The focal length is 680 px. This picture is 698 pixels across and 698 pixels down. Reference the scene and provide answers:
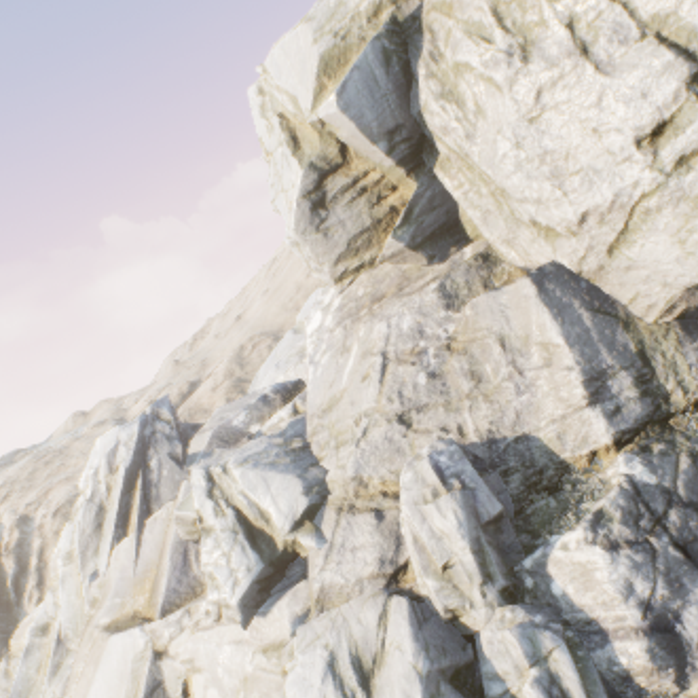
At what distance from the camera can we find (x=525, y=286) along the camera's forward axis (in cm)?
1779

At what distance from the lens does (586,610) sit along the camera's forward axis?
1324 cm

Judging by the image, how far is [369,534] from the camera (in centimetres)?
1715

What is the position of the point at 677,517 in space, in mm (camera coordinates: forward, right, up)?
(13467, 6826, -3528)

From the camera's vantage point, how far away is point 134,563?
905 inches

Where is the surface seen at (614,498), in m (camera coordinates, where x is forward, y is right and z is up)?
(13.92, 5.66, -3.22)

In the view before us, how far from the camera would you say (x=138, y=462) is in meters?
25.5

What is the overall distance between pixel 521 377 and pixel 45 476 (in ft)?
124

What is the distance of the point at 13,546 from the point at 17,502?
25.9 ft

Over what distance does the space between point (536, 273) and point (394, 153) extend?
594 centimetres

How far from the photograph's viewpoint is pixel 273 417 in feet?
76.7

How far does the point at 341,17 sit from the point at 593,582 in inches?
678

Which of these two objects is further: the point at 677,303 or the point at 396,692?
the point at 677,303

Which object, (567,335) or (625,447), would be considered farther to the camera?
(567,335)

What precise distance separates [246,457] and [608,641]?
38.9ft

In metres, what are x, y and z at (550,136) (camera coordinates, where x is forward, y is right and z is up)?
(16.91, 4.86, 4.95)

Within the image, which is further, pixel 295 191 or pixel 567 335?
pixel 295 191

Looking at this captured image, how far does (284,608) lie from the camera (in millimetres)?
17834

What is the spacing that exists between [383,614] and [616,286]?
9828mm

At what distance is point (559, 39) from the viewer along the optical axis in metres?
16.4

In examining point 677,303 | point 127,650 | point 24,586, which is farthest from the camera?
point 24,586

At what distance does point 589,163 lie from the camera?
16.3 metres

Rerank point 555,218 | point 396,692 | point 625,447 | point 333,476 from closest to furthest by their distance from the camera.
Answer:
1. point 396,692
2. point 625,447
3. point 555,218
4. point 333,476
